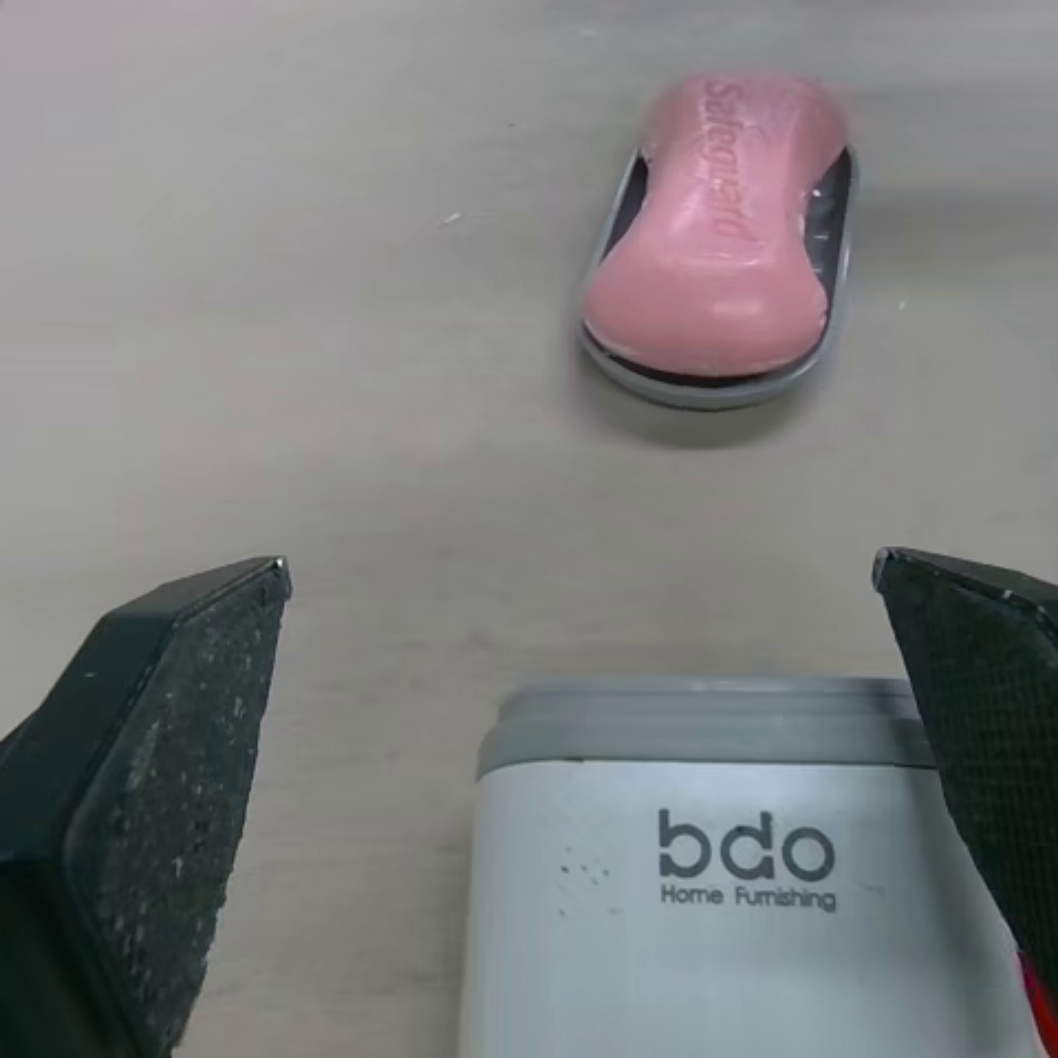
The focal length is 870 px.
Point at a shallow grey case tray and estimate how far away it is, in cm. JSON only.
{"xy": [726, 721], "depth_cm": 10.4}
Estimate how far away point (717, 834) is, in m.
0.097
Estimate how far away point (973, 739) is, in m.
0.086
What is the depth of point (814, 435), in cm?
17.7
